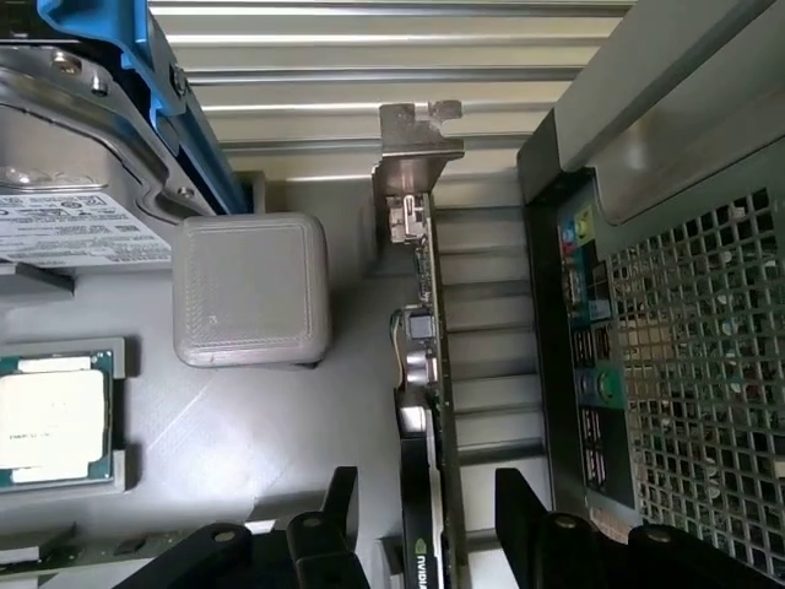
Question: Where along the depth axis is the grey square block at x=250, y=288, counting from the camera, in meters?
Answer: 0.086

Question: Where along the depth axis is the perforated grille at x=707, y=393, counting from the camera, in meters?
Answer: 0.142

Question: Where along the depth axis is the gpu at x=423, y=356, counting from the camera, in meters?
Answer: 0.154

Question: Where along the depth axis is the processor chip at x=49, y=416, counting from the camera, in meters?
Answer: 0.194

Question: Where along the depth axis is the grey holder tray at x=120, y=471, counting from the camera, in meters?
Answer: 0.197

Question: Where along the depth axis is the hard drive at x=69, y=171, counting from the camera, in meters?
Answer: 0.116

